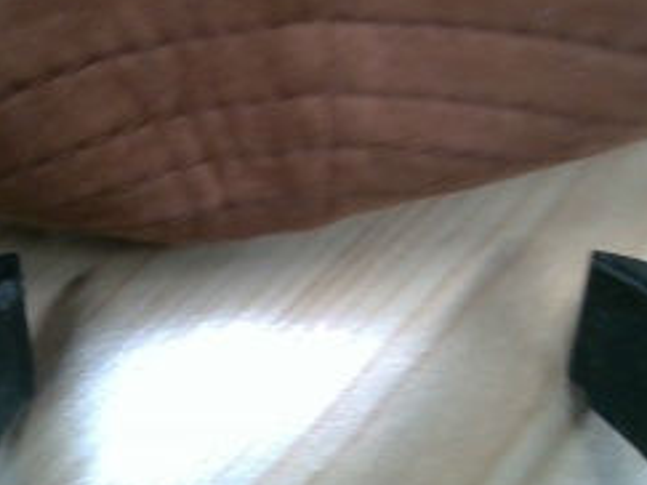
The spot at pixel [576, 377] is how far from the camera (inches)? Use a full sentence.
The spot at pixel [576, 377] appears at a camera distance of 4.5 inches.
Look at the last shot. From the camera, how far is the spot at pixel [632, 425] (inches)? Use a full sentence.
The estimated depth of the spot at pixel [632, 425] from the camera is 3.5 inches.
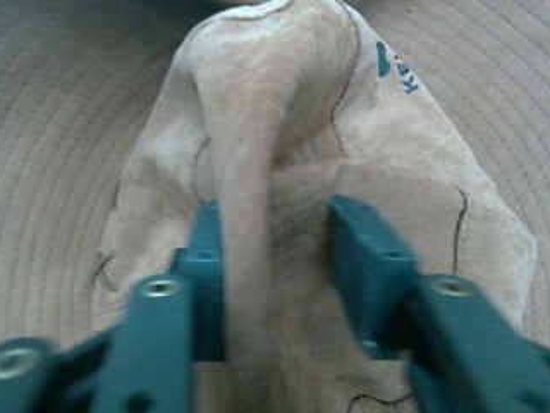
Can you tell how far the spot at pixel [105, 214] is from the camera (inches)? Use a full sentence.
The spot at pixel [105, 214] appears at a camera distance of 7.0 inches.
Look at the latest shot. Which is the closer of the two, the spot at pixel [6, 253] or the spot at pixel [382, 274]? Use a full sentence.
Checking the spot at pixel [6, 253] against the spot at pixel [382, 274], the one with less depth is the spot at pixel [382, 274].
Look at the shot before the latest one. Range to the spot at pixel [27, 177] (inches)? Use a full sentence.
The distance between the lens and the spot at pixel [27, 177] is 3.1 inches.
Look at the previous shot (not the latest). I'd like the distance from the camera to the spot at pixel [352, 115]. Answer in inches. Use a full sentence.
Looking through the camera, the spot at pixel [352, 115] is about 3.4 inches away.
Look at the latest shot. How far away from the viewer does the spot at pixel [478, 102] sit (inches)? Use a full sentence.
The depth of the spot at pixel [478, 102] is 7.7 inches.
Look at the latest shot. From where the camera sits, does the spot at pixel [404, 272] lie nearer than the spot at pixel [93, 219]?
yes
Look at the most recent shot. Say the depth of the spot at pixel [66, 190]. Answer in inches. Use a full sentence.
From where the picture was taken, the spot at pixel [66, 190] is about 6.6 inches away.
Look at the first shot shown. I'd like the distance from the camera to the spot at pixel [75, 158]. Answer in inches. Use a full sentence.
The camera is separated from the spot at pixel [75, 158] by 3.1 inches.
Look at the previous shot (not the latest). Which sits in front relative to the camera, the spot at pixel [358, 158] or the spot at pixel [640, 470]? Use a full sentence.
Of the spot at pixel [640, 470] and the spot at pixel [358, 158], the one nearer the lens is the spot at pixel [358, 158].
